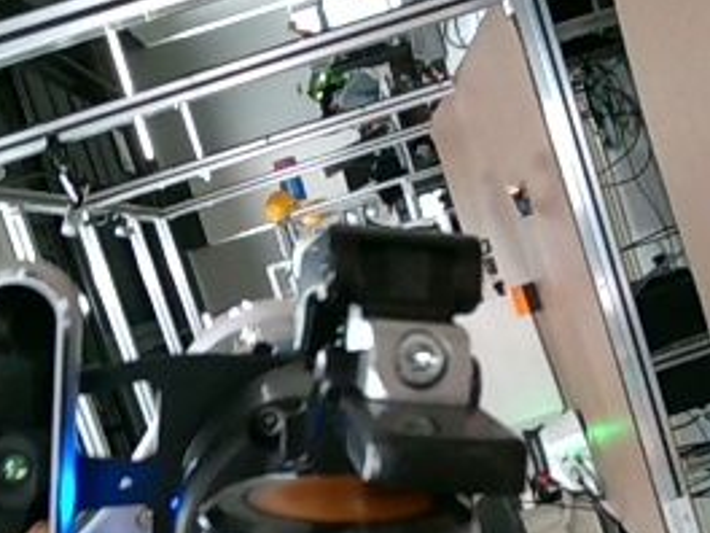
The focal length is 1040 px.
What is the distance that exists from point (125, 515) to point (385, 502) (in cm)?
14.2

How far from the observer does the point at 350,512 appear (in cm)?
13.6

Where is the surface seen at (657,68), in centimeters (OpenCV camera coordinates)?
(33.8, -21.9, 115.5)

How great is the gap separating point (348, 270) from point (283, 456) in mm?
76

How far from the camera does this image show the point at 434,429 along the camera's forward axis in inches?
5.57

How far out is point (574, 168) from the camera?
6.097ft

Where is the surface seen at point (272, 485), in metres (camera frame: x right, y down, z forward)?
(-0.011, 0.031, 0.147)

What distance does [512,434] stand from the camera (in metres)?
0.143

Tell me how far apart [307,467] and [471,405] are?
2.6 cm

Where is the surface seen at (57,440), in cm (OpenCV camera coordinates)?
(-7.4, 4.4, 26.4)

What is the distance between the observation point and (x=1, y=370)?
264 millimetres

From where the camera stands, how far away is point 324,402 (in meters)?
0.154

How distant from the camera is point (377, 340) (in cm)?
15.3

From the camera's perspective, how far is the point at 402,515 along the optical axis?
0.136m

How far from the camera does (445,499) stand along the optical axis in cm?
14.2
